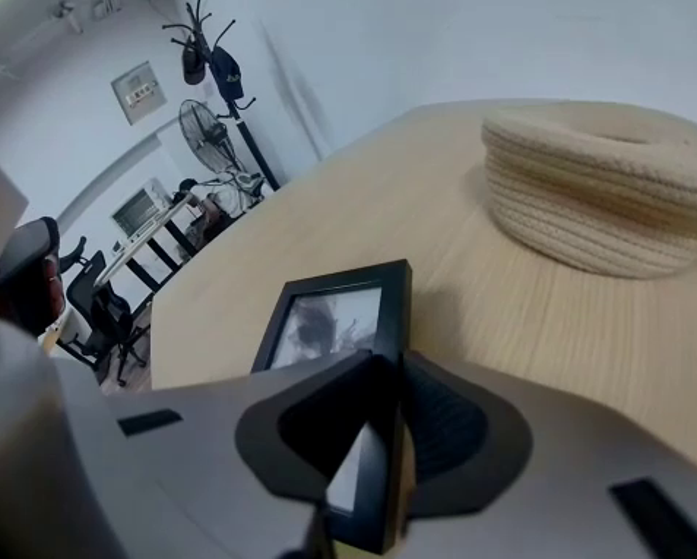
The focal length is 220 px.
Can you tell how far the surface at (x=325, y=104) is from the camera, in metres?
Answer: approximately 0.983 m
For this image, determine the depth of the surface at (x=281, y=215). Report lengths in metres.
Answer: approximately 0.386 m
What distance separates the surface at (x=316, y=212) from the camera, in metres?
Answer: approximately 0.338 m
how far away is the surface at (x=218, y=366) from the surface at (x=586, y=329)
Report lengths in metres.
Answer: approximately 0.308 m
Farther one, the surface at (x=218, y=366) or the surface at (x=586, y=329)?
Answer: the surface at (x=218, y=366)
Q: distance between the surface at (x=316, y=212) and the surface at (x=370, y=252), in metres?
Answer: approximately 0.155 m
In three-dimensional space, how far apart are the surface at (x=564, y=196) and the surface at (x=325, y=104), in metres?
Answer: approximately 1.289 m
